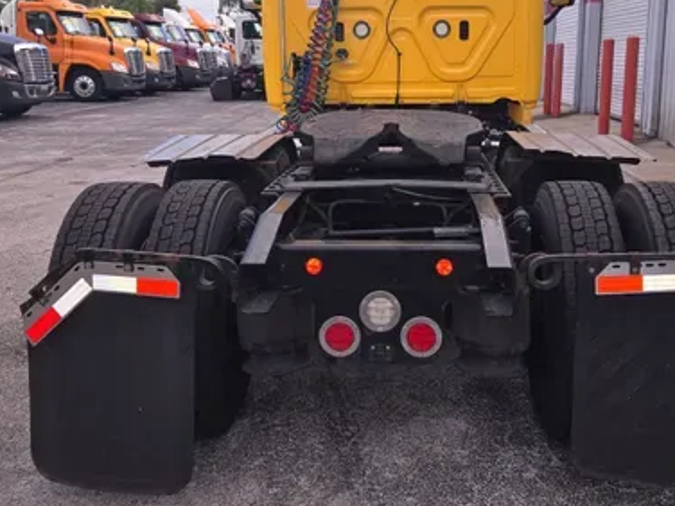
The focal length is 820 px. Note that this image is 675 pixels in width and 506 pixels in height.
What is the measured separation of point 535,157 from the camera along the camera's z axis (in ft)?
12.6

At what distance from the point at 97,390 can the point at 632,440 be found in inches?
66.0

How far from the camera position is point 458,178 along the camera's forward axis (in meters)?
3.57

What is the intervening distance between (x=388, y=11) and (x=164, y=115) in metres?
14.7

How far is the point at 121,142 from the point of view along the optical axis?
13.5m

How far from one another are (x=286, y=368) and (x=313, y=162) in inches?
43.6

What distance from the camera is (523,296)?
2.67 m

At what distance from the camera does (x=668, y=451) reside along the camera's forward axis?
8.31 feet

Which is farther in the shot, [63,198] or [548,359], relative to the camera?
[63,198]

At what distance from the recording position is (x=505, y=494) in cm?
281

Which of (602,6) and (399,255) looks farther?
(602,6)

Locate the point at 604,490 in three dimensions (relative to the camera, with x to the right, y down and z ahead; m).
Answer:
(0.90, 0.80, 2.80)

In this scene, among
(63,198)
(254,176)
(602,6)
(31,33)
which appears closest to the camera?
(254,176)

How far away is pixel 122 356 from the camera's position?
104 inches

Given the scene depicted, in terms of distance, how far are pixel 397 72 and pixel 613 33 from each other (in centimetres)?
1262

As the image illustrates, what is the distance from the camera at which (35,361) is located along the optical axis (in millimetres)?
2705

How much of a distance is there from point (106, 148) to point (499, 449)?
10706 millimetres

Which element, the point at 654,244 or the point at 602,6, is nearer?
the point at 654,244

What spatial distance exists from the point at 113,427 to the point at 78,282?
48cm

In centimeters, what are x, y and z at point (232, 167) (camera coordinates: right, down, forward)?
(-49, -40, 385)

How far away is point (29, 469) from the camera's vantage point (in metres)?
3.11

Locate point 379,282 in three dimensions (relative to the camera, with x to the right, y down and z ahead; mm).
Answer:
(136, 91, 2621)

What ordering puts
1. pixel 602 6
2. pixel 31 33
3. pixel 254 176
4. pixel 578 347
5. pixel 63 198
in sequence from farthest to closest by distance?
1. pixel 31 33
2. pixel 602 6
3. pixel 63 198
4. pixel 254 176
5. pixel 578 347
